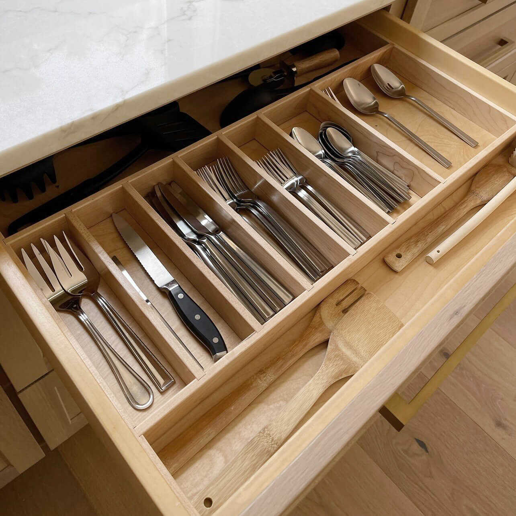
true distance the serving fork at [72, 305] to the wooden utensil with hole at [261, 378] = 0.215m
true distance pixel [459, 110] to the stainless steel knife at [173, 291] = 0.493m
true distance pixel [46, 171] to pixel [440, 149] = 0.505m
the serving fork at [72, 305] distance from lens = 0.784m
the stainless steel knife at [173, 291] camera range = 0.803m
pixel [459, 110] depth value = 1.021m
